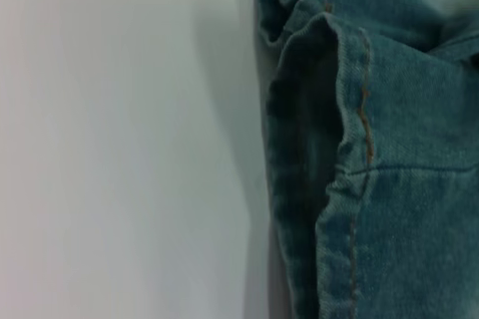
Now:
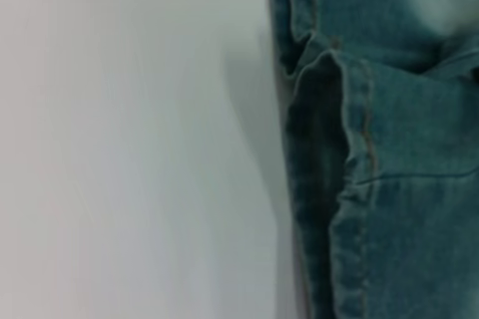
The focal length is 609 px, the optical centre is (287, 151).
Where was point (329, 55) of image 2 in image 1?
[322, 19]
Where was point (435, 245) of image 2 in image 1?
[429, 249]
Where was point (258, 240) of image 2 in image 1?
[228, 235]
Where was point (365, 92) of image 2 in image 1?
[363, 64]
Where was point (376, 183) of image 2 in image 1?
[372, 173]
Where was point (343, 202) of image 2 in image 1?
[333, 195]
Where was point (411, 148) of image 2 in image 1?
[410, 137]
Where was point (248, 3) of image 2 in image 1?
out of view
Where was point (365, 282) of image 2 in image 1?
[356, 290]
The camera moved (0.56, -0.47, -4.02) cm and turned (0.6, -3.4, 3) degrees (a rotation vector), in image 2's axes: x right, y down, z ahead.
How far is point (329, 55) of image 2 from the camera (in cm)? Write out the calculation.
Match in image 1: (322, 19)
Lens distortion: small
Without the rotation = (322, 19) rotated by (-0.6, 3.4, -3) degrees = (351, 22)
Shift in y = 22 - 55 = -33 px
Pixels from centre = 22 - 151 = -129 px
Depth = (focal length × move down - pixels from centre × move ahead) / shift = (609 × (-0.47) - (-129) × (-4.02)) / (-33) = (-286.23 - 518.58) / (-33) = -804.81 / (-33) = 24.4 cm
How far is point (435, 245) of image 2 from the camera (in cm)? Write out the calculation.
Match in image 1: (429, 249)
Lens distortion: small
Without the rotation = (429, 249) rotated by (-0.6, 3.4, -3) degrees = (473, 249)
Shift in x = 473 - 435 = 38 px
Pixels from centre = 473 - 287 = 186 px
Depth = (focal length × move right - pixels from centre × move ahead) / shift = (609 × 0.56 - 186 × (-4.02)) / 38 = (341.04 - (-747.72)) / 38 = 1088.76 / 38 = 28.7 cm
